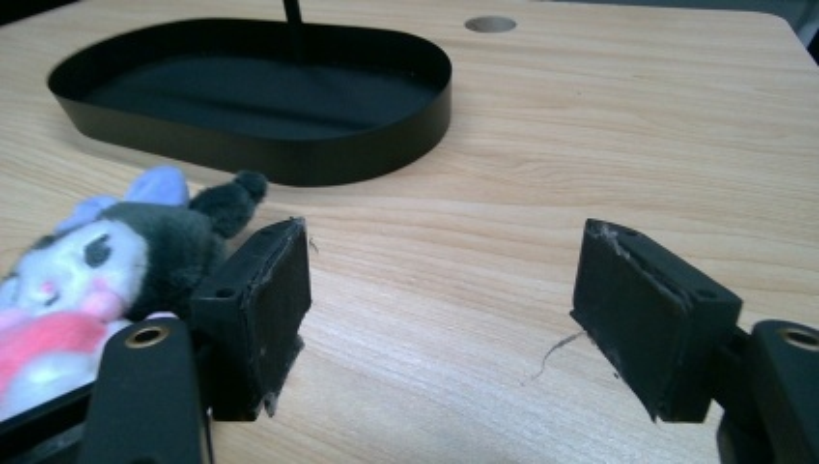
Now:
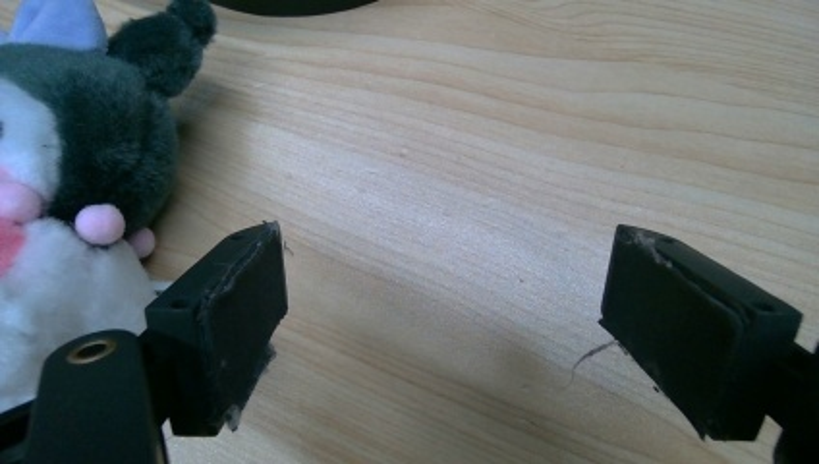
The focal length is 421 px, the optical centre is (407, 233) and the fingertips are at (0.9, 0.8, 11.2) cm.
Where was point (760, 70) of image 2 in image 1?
[706, 206]
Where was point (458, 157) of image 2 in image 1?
[458, 283]
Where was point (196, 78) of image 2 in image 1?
[248, 227]
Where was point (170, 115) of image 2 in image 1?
[226, 250]
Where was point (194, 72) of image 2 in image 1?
[247, 221]
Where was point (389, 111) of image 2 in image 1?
[399, 250]
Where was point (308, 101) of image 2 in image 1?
[333, 245]
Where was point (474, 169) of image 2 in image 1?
[472, 291]
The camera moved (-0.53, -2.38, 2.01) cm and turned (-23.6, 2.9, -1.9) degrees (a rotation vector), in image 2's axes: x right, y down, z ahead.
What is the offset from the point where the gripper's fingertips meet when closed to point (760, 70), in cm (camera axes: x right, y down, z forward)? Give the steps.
In image 1: (706, 206)
Lens distortion: small
With the camera's turn undone = (706, 206) rotated by (23.6, -2.9, 1.9) degrees = (710, 32)
Parallax in x = 710 - 760 = -50 px
Pixels from centre = 710 - 407 = 303 px
Depth = (focal length * move right - pixels from centre * move ahead) / parallax = (421 * (-0.53) - 303 * 2.01) / (-50) = (-223.13 - 609.03) / (-50) = -832.16 / (-50) = 16.6 cm
Right of the camera ~ 14.1 cm
Down from the camera ~ -6.5 cm
From the fingertips = (right, down, depth) - fingertips = (14.1, -6.5, 16.6) - (0.9, 0.8, 11.2) = (13.2, -7.3, 5.4) cm
Is that point where the fingertips would close? no
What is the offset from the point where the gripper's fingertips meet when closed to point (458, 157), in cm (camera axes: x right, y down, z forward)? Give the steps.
In image 1: (458, 283)
Lens distortion: small
With the camera's turn undone = (458, 283) rotated by (23.6, -2.9, 1.9) degrees = (439, 107)
Parallax in y = 107 - 157 = -50 px
Pixels from centre = 107 - 233 = -126 px
Depth = (focal length * move down - pixels from centre * move ahead) / parallax = (421 * (-2.38) - (-126) * 2.01) / (-50) = (-1001.98 - (-253.26)) / (-50) = -748.72 / (-50) = 15.0 cm
Right of the camera = (x - centre x) * depth / focal length = (458 - 407) * 15.0 / 421 = 1.8 cm
Down from the camera = (y - centre y) * depth / focal length = (157 - 233) * 15.0 / 421 = -2.7 cm
From the fingertips = (right, down, depth) - fingertips = (1.8, -2.7, 15.0) - (0.9, 0.8, 11.2) = (0.9, -3.5, 3.8) cm
Is that point where the fingertips would close? no
